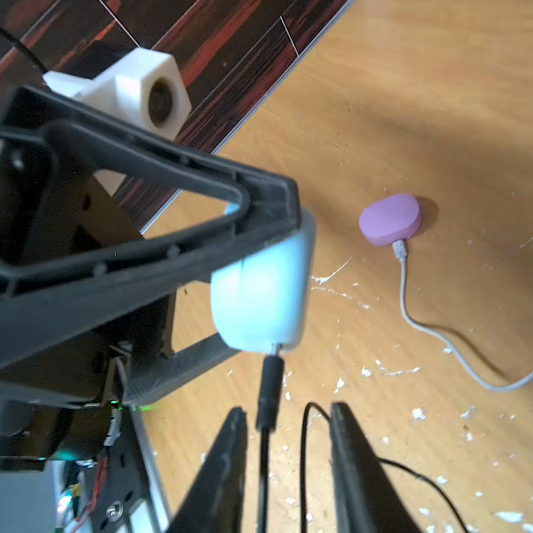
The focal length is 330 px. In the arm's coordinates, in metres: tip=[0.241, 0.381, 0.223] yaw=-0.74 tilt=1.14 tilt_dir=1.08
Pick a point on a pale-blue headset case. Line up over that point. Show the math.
Pale-blue headset case: at (262, 292)
Where the gripper would land: (414, 462)
Error right in the picture ≈ 0.008 m, ignoring height (the point only appears left of the landing spot because of the viewpoint)
Error up in the picture ≈ 0.024 m
Picture right, in the arm's axes = (cos(yaw), sin(yaw)) = (cos(-0.74), sin(-0.74)) = (0.738, -0.674)
Picture up, in the arm's axes = (-sin(yaw), cos(yaw)) = (0.674, 0.738)
Move = error right × picture right + error up × picture up = 0.008 × (0.738, -0.674) + 0.024 × (0.674, 0.738) = (0.022, 0.012) m
Target = tip + move = (0.241, 0.381) + (0.022, 0.012) = (0.263, 0.393) m
Distance to move = √(0.022² + 0.012²) = 0.025 m
Lined up already (within 0.02 m)? 0.025 ≥ 0.02, so no
